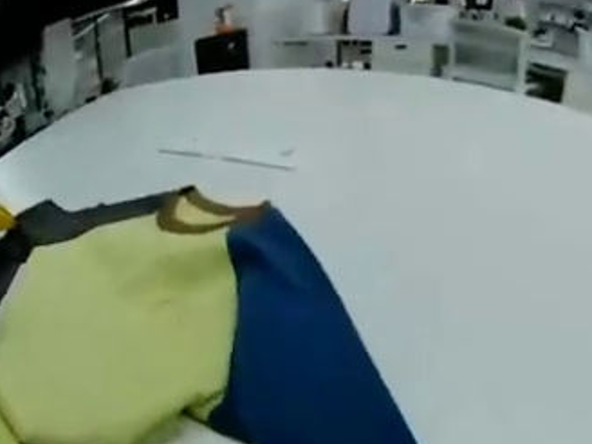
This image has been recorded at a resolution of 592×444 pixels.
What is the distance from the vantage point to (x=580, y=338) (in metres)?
0.173

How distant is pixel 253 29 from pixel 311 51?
0.508 m

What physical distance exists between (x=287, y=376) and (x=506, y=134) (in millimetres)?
466

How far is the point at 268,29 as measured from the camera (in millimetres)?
2794

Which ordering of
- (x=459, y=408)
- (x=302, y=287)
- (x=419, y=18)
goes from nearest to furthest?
(x=459, y=408) < (x=302, y=287) < (x=419, y=18)

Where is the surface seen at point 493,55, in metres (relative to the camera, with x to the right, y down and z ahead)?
(0.981, -1.001, 1.806)

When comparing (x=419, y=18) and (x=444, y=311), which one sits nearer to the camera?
(x=444, y=311)

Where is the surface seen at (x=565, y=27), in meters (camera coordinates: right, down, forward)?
(3.461, -3.191, 4.127)

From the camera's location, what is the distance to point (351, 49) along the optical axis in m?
2.823

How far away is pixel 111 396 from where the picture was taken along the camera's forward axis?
0.182 meters

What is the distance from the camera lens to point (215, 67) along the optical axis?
2.786 meters

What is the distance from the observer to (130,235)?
0.352m

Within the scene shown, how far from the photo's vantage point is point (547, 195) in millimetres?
324

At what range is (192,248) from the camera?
30.8 cm

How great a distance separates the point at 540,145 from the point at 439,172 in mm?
198

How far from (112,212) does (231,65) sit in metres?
2.681

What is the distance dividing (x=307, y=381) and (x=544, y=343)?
0.137 meters

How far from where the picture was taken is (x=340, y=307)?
8.90 inches

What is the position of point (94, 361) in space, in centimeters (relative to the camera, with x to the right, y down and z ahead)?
(-13.2, 7.3, 20.6)

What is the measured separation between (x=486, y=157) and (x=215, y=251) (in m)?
0.318

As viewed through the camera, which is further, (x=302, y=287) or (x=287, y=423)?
(x=302, y=287)

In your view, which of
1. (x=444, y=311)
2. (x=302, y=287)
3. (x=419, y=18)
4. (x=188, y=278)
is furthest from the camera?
(x=419, y=18)

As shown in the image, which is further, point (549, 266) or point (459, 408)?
point (549, 266)
